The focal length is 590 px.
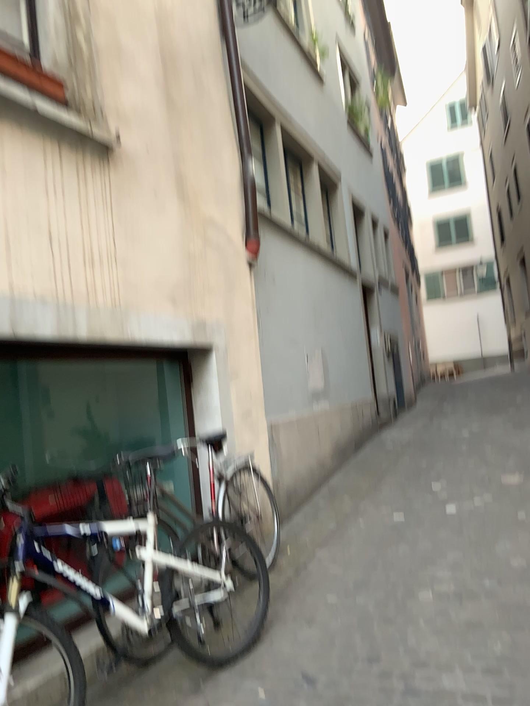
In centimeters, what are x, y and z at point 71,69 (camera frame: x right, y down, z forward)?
(-103, -149, 314)

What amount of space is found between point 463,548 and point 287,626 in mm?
1359

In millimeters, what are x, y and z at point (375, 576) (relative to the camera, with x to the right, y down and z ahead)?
(641, 1323, 3479)

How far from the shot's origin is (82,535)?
2586 millimetres

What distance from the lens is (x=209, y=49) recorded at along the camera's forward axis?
462cm

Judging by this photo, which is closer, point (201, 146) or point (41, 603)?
point (41, 603)

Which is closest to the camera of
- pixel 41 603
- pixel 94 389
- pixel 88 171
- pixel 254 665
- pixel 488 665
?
pixel 41 603

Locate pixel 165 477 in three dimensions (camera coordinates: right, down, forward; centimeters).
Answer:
(-66, 83, 390)

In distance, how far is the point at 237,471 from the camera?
3988 mm

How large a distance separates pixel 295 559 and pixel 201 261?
6.78 feet

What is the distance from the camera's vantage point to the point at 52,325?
9.04 feet

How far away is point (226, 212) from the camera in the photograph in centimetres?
448

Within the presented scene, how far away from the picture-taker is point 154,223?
11.6ft

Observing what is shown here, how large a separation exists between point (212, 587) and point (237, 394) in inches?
69.8

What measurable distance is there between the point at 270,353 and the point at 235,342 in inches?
27.5

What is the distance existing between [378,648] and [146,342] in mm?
1957

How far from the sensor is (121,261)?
3234 mm

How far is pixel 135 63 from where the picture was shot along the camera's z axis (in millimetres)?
3557

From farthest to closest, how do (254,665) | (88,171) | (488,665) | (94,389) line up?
(94,389), (88,171), (254,665), (488,665)

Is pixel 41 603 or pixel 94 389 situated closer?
pixel 41 603

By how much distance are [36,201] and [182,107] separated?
1.67 m

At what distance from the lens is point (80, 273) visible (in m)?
2.94

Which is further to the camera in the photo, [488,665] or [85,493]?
[85,493]
